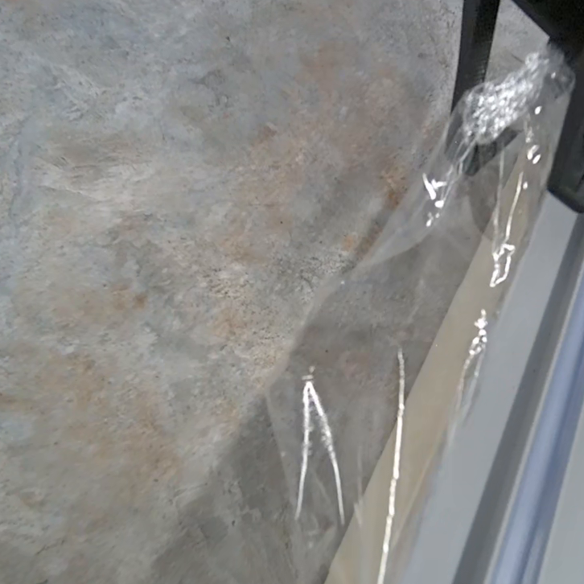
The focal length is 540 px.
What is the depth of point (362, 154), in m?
0.247
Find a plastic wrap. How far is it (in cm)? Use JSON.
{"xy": [363, 413], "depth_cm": 19.2}
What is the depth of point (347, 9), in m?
0.289
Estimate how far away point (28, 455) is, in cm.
15.4
